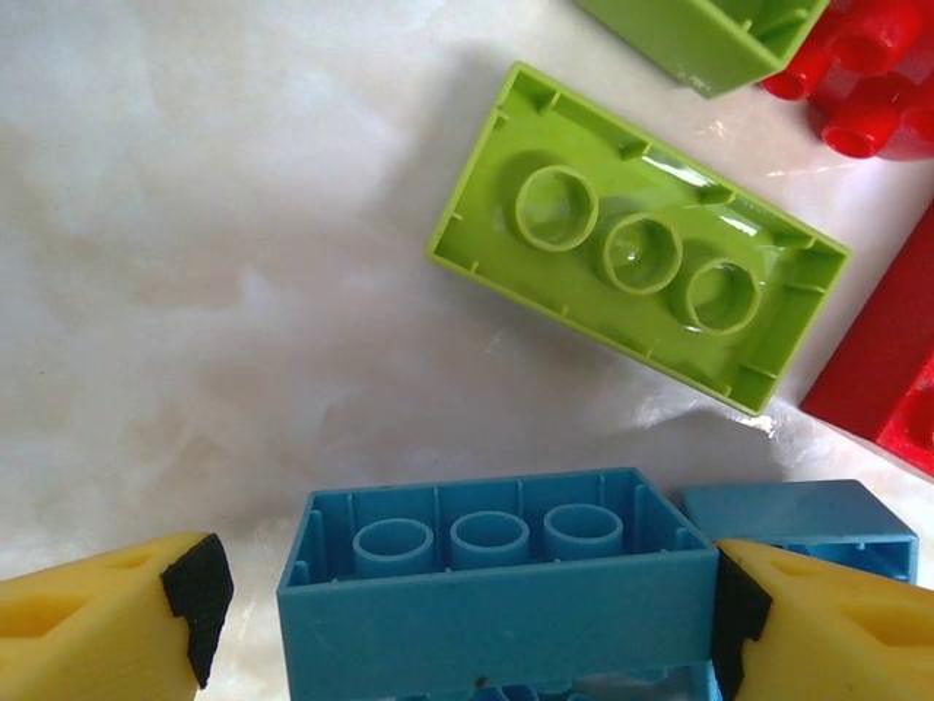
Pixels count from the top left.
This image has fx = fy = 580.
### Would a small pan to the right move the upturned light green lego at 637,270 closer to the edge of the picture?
no

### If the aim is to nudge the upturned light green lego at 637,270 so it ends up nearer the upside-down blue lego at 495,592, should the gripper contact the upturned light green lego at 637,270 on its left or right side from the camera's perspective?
right

